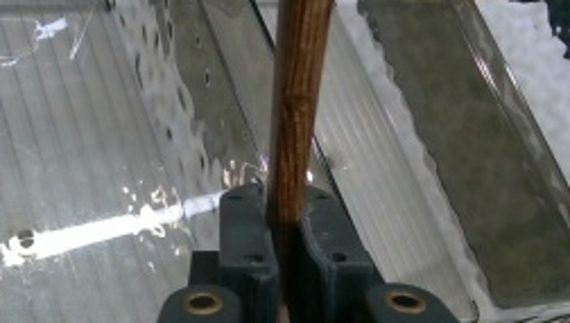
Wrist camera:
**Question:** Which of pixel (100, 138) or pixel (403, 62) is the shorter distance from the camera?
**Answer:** pixel (100, 138)

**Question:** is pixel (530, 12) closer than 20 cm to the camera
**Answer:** no

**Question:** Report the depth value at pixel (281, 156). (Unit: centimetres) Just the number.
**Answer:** 8.2

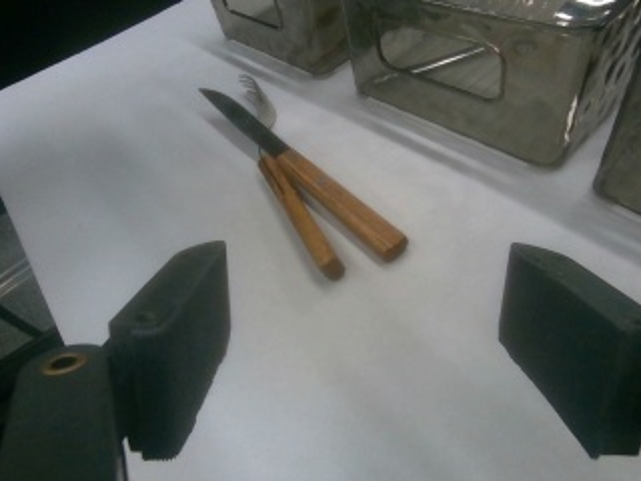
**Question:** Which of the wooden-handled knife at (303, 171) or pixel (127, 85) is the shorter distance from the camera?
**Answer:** wooden-handled knife at (303, 171)

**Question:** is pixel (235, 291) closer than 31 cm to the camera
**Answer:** yes

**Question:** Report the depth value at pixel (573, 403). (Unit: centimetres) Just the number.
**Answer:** 7.6

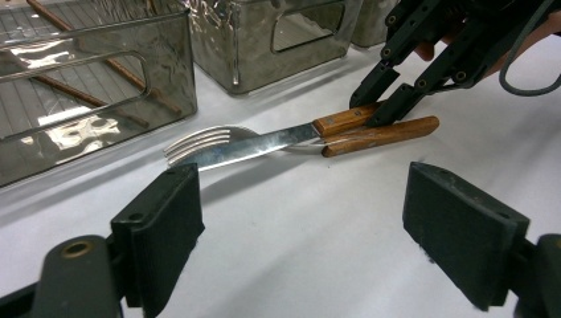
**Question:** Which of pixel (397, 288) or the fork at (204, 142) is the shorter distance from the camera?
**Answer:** pixel (397, 288)

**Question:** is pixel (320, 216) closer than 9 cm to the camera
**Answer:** no

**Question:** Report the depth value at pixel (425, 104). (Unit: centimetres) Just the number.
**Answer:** 26.6

